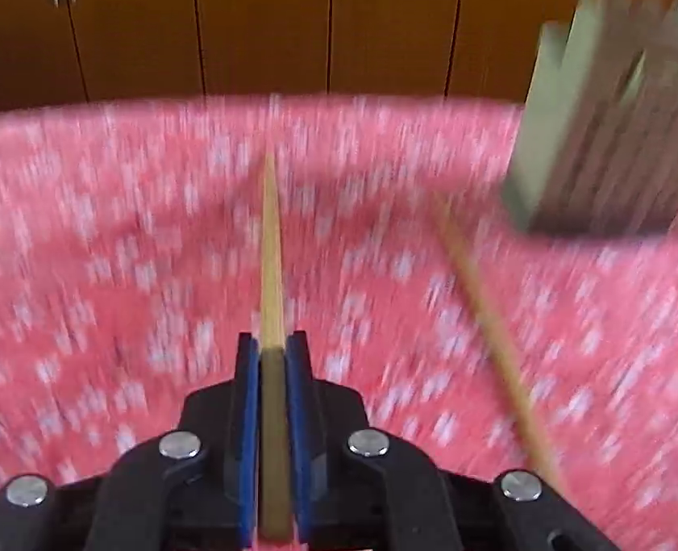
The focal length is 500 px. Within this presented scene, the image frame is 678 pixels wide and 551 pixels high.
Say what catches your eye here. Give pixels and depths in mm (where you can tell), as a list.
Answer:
- grey perforated utensil holder [621,129]: 227 mm
- wooden chopstick [271,250]

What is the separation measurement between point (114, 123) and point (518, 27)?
4.600 ft

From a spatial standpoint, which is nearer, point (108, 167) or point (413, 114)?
point (108, 167)

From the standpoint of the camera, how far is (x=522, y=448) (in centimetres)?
19.3

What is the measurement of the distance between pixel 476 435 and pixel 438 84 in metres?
1.46

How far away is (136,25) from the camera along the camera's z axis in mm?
1203

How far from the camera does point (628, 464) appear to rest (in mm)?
186

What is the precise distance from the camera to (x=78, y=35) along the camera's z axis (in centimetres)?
118.6

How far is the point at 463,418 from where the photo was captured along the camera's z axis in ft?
0.66

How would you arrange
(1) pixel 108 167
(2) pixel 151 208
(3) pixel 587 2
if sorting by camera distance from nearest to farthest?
1. (3) pixel 587 2
2. (2) pixel 151 208
3. (1) pixel 108 167

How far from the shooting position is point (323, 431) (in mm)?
87

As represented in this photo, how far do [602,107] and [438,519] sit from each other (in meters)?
0.23

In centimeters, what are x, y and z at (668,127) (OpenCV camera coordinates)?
(18.9, -7.6, 22.6)

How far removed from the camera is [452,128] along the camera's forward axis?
0.36m

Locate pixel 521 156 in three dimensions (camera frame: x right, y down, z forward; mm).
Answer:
(111, -68, 279)

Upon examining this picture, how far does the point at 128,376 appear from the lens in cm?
19.9

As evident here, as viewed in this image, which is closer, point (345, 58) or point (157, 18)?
point (157, 18)

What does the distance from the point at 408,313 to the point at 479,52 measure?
141.4 cm
